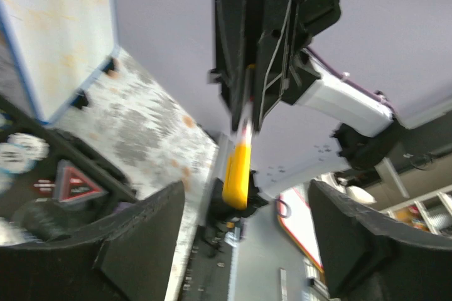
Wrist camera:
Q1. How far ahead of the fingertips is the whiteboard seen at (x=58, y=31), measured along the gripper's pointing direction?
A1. Close to 30.5 cm.

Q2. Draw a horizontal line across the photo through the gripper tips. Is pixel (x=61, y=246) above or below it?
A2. Pixel (x=61, y=246) appears below the gripper tips in the photo.

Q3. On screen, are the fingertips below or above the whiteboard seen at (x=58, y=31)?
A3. The fingertips appear below the whiteboard seen at (x=58, y=31) in the photo.

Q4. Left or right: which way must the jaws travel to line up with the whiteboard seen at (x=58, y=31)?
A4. Confirmed: left.

